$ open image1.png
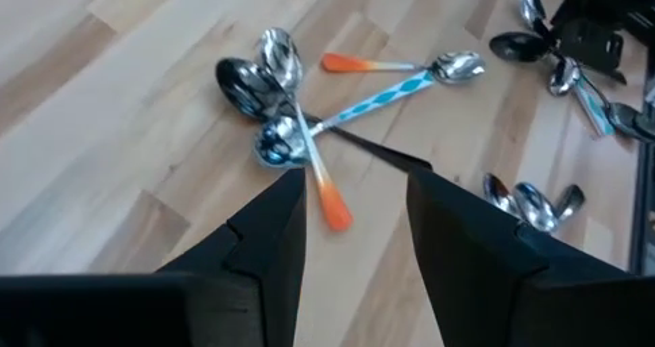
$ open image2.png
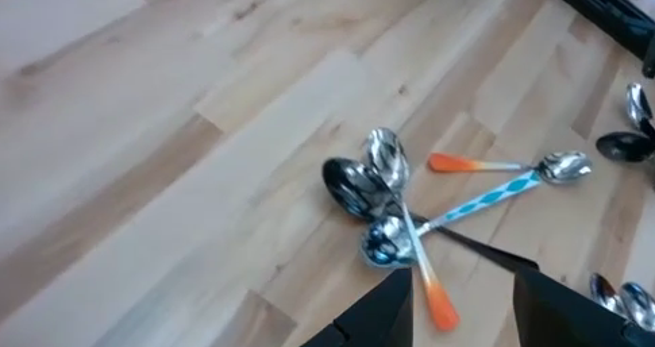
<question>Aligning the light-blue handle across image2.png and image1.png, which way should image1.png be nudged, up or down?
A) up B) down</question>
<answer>B</answer>
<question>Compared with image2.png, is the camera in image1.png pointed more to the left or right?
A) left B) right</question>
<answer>B</answer>
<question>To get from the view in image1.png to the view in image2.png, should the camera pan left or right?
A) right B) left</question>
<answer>B</answer>
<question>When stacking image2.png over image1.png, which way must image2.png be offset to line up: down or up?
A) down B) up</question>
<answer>B</answer>
